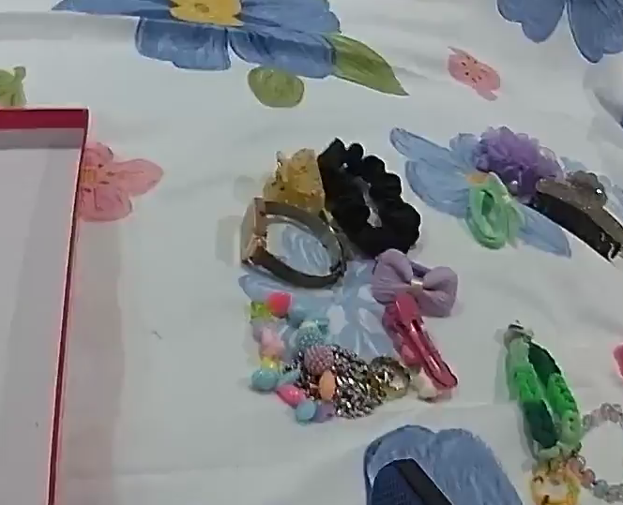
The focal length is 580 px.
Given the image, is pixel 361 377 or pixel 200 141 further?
pixel 200 141

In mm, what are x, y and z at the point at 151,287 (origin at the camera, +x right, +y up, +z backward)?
(-77, -17, -272)

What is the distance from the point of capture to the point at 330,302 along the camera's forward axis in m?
0.303

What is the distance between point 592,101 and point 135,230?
0.639 m

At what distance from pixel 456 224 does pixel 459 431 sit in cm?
17.7

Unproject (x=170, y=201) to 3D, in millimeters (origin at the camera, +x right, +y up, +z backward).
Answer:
(-80, 29, -325)

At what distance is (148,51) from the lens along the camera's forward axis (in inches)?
17.57

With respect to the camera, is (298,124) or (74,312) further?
(298,124)

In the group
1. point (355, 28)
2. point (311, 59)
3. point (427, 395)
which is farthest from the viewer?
point (355, 28)

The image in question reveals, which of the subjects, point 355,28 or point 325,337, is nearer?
point 325,337

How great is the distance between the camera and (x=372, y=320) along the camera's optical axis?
30.3 centimetres

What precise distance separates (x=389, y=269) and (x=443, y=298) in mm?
34

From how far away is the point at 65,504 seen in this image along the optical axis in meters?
0.174

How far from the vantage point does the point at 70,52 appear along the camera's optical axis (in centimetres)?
41.6

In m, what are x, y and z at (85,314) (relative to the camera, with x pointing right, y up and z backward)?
(-0.102, -0.028, -0.247)

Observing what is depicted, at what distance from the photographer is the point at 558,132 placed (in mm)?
636

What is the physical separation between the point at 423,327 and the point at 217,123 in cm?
20.2

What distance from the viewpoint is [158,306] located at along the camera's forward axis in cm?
26.4

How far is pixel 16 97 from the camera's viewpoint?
0.361m

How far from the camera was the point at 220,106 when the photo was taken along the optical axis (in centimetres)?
41.4

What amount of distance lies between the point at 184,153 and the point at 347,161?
0.106 meters

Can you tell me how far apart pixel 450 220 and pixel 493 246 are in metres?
0.034

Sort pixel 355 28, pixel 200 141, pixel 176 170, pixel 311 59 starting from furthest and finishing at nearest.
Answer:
pixel 355 28
pixel 311 59
pixel 200 141
pixel 176 170
